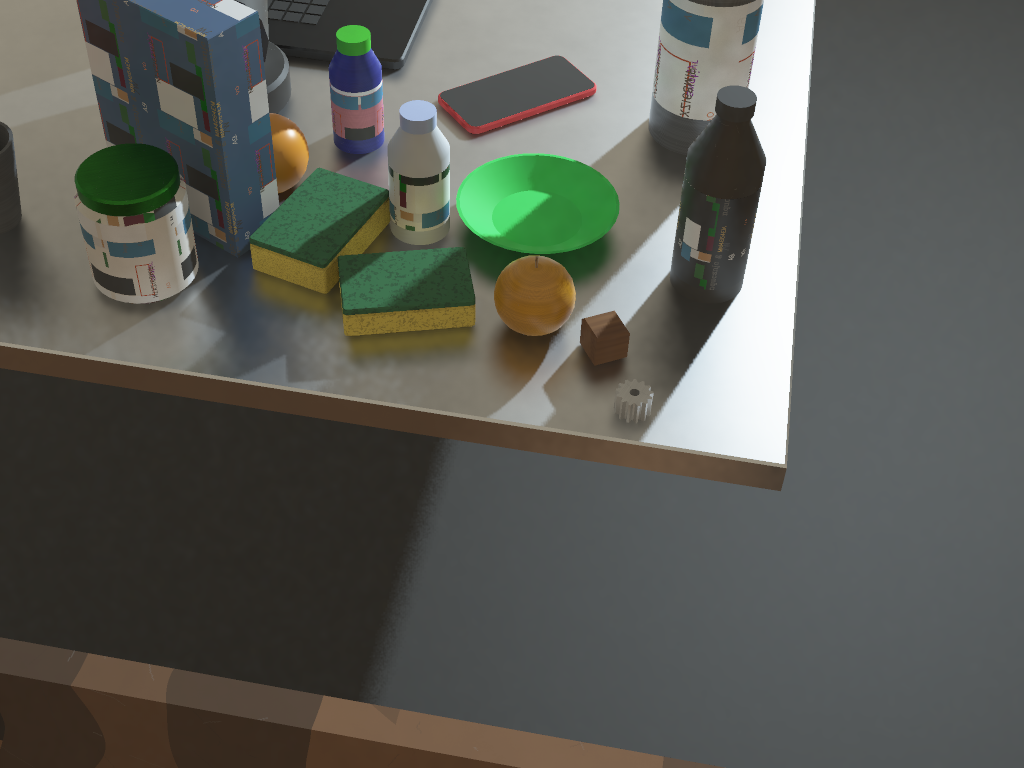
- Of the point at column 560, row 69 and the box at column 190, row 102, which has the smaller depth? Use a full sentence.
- It looks like the box at column 190, row 102 is nearer.
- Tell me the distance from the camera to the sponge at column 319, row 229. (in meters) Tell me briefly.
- Somewhere near 1.16 m.
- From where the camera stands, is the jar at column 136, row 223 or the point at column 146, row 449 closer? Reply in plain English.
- The jar at column 136, row 223, by the look of it.
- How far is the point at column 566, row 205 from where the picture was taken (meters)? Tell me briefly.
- Roughly 1.24 m from the viewpoint.
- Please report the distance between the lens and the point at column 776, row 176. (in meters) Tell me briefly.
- 1.29 m, roughly.
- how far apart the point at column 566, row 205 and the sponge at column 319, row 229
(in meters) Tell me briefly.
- It's about 0.23 m.
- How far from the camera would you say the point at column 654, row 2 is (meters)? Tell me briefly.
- I'd estimate 1.50 m.
